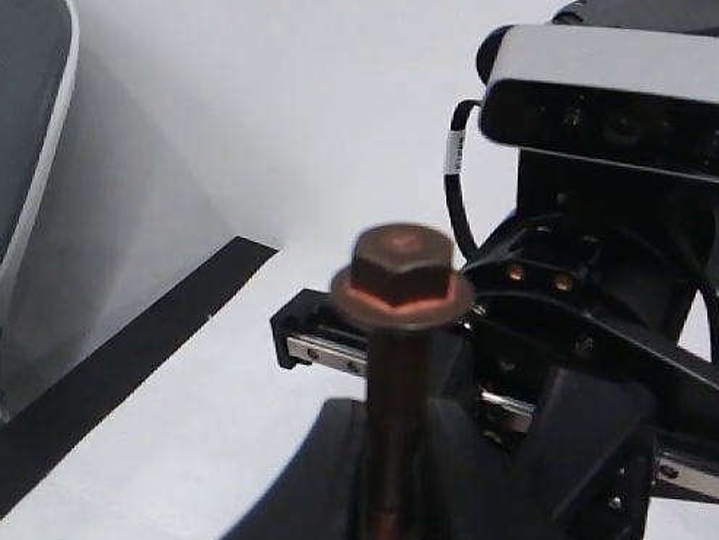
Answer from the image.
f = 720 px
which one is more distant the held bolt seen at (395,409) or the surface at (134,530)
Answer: the surface at (134,530)
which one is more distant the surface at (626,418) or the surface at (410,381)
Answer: the surface at (626,418)
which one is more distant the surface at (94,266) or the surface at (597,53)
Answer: the surface at (94,266)
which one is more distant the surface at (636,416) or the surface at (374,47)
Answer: the surface at (374,47)
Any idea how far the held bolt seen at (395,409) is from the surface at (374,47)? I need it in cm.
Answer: about 58.7 cm
